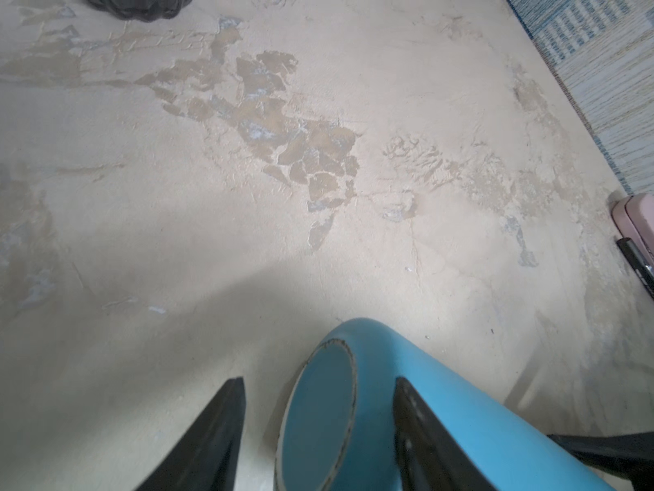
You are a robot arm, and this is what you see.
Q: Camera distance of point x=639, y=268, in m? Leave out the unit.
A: 0.394
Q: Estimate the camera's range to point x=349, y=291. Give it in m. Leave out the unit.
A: 0.212
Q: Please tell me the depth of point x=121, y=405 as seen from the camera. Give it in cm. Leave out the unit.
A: 14.1
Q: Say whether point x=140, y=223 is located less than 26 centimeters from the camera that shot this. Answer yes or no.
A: yes
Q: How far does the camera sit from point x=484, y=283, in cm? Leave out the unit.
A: 27.4
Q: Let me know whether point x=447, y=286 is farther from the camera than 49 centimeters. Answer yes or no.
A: no
